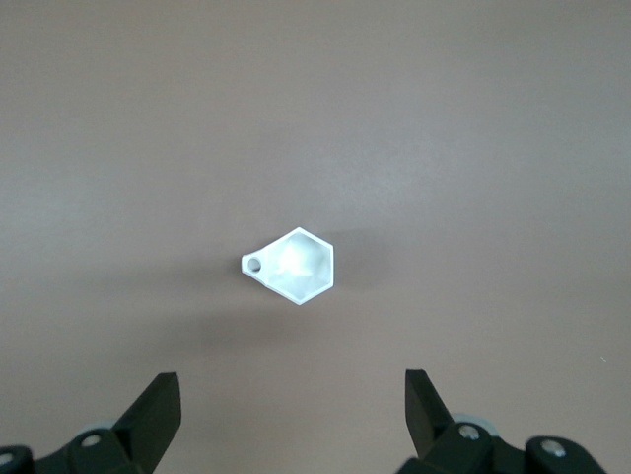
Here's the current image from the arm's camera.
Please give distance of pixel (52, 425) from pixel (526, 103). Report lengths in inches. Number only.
32
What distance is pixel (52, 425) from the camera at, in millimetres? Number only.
545
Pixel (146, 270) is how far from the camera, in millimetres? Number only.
532
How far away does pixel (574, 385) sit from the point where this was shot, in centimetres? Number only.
54
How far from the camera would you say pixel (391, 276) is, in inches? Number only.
21
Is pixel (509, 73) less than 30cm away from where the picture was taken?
nope
